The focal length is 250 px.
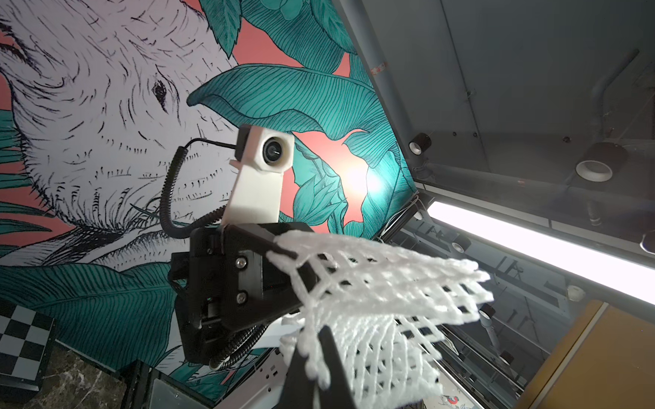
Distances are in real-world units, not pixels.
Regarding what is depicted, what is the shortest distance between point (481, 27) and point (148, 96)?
265.3cm

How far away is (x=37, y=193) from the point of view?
46.8 cm

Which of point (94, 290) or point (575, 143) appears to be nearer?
point (94, 290)

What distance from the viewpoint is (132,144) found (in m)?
0.517

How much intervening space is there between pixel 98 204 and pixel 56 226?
0.282 feet

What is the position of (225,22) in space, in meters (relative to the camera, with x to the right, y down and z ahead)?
(-0.230, -0.382, 0.537)

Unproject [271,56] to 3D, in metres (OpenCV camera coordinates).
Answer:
(-0.137, -0.338, 0.592)

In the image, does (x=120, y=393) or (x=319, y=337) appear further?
(x=120, y=393)

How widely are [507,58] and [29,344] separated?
305.9 centimetres

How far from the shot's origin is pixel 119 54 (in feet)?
1.556

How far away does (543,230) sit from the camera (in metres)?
0.627

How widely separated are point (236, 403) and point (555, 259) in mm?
695

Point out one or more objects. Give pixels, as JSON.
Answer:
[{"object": "net", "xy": [369, 288]}]

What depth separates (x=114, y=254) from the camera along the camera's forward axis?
0.551 metres

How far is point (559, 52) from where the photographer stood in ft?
6.394

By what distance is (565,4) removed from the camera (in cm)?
175.9

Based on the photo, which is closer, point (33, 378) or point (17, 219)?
point (33, 378)

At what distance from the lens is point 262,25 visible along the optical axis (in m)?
0.569
